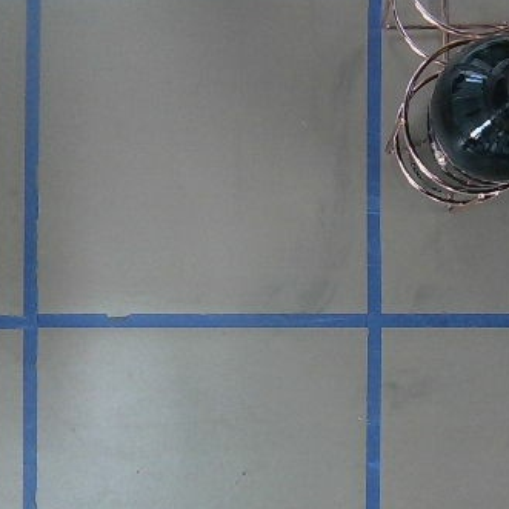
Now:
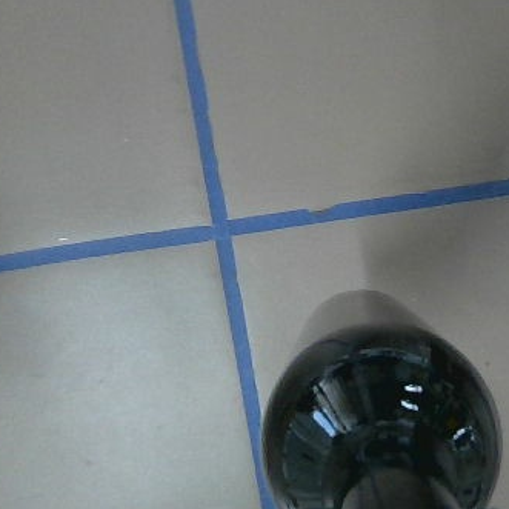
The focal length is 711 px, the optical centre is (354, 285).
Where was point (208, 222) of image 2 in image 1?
[20, 313]
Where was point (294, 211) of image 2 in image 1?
[94, 314]
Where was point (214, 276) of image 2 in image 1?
[16, 359]
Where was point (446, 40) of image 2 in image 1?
[242, 193]
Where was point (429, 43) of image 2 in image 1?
[228, 193]
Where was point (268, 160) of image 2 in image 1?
[79, 268]
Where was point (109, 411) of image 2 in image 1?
out of view
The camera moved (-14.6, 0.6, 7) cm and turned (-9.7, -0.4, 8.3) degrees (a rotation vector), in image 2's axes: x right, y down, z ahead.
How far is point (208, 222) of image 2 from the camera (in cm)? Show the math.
Same point in image 1: (20, 313)
Lens distortion: small
Without the rotation = (20, 313) rotated by (9.7, 0.4, -8.3) degrees = (24, 240)
Shift in x = 24 - 208 = -184 px
Pixels from centre = 24 - 354 = -330 px
Depth = (focal length × move right - pixels from centre × move ahead) / shift = (711 × (-14.6) - (-330) × 7) / (-184) = (-10380.6 - (-2310)) / (-184) = -8070.6 / (-184) = 43.9 cm
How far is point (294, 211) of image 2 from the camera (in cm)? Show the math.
Same point in image 1: (94, 314)
Lens distortion: small
Without the rotation = (94, 314) rotated by (9.7, 0.4, -8.3) degrees = (97, 231)
Shift in x = 97 - 294 = -197 px
Pixels from centre = 97 - 354 = -257 px
Depth = (focal length × move right - pixels from centre × move ahead) / shift = (711 × (-14.6) - (-257) × 7) / (-197) = (-10380.6 - (-1799)) / (-197) = -8581.6 / (-197) = 43.6 cm
